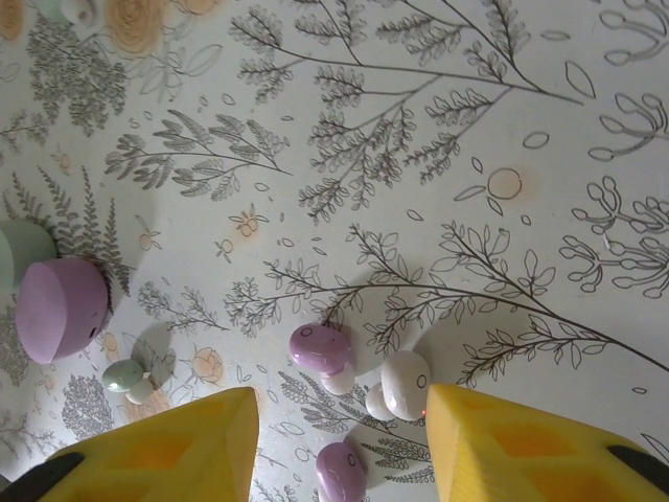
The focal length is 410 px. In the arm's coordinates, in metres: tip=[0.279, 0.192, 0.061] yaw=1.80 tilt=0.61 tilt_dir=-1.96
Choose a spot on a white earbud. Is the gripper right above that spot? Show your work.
White earbud: pixel (406, 382)
Where the gripper would land: (406, 350)
Gap right in the image ≈ 0.001 m
Gap up in the image ≈ -0.009 m
Image right, in the arm's axes = (cos(yaw), sin(yaw)) = (cos(1.80), sin(1.80)) = (-0.227, 0.974)
Image up, in the arm's axes = (-sin(yaw), cos(yaw)) = (-0.974, -0.227)
Move = gap right × image right + gap up × image up = 0.001 × (-0.227, 0.974) + (-0.009) × (-0.974, -0.227) = (0.009, 0.003) m
Goal = tip + move = (0.279, 0.192) + (0.009, 0.003) = (0.288, 0.195) m
Distance to move = √(0.009² + 0.003²) = 0.009 m
Lined up (within 0.02 m)? 0.009 < 0.02, so yes
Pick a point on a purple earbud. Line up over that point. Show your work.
Purple earbud: pixel (320, 347)
Where the gripper would land: (406, 350)
Gap right in the image ≈ -0.028 m
Gap up in the image ≈ -0.002 m
Image right, in the arm's axes = (cos(yaw), sin(yaw)) = (cos(1.80), sin(1.80)) = (-0.227, 0.974)
Image up, in the arm's axes = (-sin(yaw), cos(yaw)) = (-0.974, -0.227)
Move = gap right × image right + gap up × image up = -0.028 × (-0.227, 0.974) + (-0.002) × (-0.974, -0.227) = (0.008, -0.027) m
Goal = tip + move = (0.279, 0.192) + (0.008, -0.027) = (0.287, 0.165) m
Distance to move = √(0.008² + (-0.027)²) = 0.028 m
Already lined up (within 0.02 m)? 0.028 ≥ 0.02, so no
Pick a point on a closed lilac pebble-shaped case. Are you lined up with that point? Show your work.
Closed lilac pebble-shaped case: pixel (61, 309)
Where the gripper would land: (406, 350)
Gap right in the image ≈ -0.164 m
Gap up in the image ≈ -0.001 m
Image right, in the arm's axes = (cos(yaw), sin(yaw)) = (cos(1.80), sin(1.80)) = (-0.227, 0.974)
Image up, in the arm's axes = (-sin(yaw), cos(yaw)) = (-0.974, -0.227)
Move = gap right × image right + gap up × image up = -0.164 × (-0.227, 0.974) + (-0.001) × (-0.974, -0.227) = (0.038, -0.160) m
Goal = tip + move = (0.279, 0.192) + (0.038, -0.160) = (0.317, 0.032) m
Distance to move = √(0.038² + (-0.160)²) = 0.164 m
Lined up (within 0.02 m)? 0.164 ≥ 0.02, so no
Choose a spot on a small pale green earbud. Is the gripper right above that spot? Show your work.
Small pale green earbud: pixel (123, 374)
Where the gripper would land: (406, 350)
Gap right in the image ≈ -0.144 m
Gap up in the image ≈ -0.034 m
Image right, in the arm's axes = (cos(yaw), sin(yaw)) = (cos(1.80), sin(1.80)) = (-0.227, 0.974)
Image up, in the arm's axes = (-sin(yaw), cos(yaw)) = (-0.974, -0.227)
Move = gap right × image right + gap up × image up = -0.144 × (-0.227, 0.974) + (-0.034) × (-0.974, -0.227) = (0.066, -0.133) m
Goal = tip + move = (0.279, 0.192) + (0.066, -0.133) = (0.345, 0.059) m
Distance to move = √(0.066² + (-0.133)²) = 0.148 m
Lined up (within 0.02 m)? 0.148 ≥ 0.02, so no
